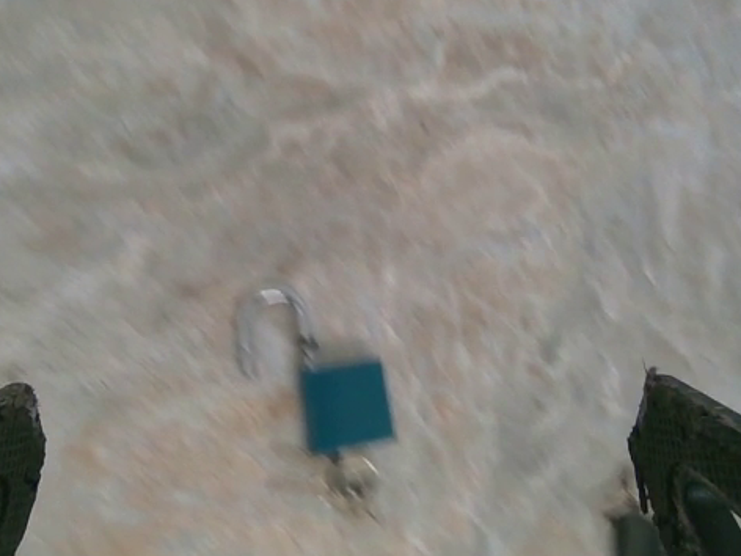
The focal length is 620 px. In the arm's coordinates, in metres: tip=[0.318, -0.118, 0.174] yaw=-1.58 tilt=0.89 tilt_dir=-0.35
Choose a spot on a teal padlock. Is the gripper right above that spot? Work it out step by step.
Teal padlock: at (343, 387)
Spot straight below the gripper: (176, 422)
Offset right in the picture ≈ 0.065 m
Offset up in the picture ≈ 0.014 m
Picture right, in the arm's axes = (cos(yaw), sin(yaw)) = (cos(-1.58), sin(-1.58)) = (-0.009, -1.000)
Picture up, in the arm's axes = (-sin(yaw), cos(yaw)) = (1.000, -0.009)
Move = offset right × picture right + offset up × picture up = 0.065 × (-0.009, -1.000) + 0.014 × (1.000, -0.009) = (0.013, -0.065) m
New position = tip + move = (0.318, -0.118) + (0.013, -0.065) = (0.331, -0.183) m
Length of the move = √(0.013² + (-0.065)²) = 0.066 m
Lined up (within 0.02 m)? 0.066 ≥ 0.02, so no
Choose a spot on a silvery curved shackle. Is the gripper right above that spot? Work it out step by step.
Silvery curved shackle: at (273, 294)
Spot straight below the gripper: (176, 422)
Offset right in the picture ≈ 0.039 m
Offset up in the picture ≈ 0.053 m
Picture right, in the arm's axes = (cos(yaw), sin(yaw)) = (cos(-1.58), sin(-1.58)) = (-0.009, -1.000)
Picture up, in the arm's axes = (-sin(yaw), cos(yaw)) = (1.000, -0.009)
Move = offset right × picture right + offset up × picture up = 0.039 × (-0.009, -1.000) + 0.053 × (1.000, -0.009) = (0.053, -0.039) m
New position = tip + move = (0.318, -0.118) + (0.053, -0.039) = (0.371, -0.157) m
Length of the move = √(0.053² + (-0.039)²) = 0.066 m
Lined up (within 0.02 m)? 0.066 ≥ 0.02, so no
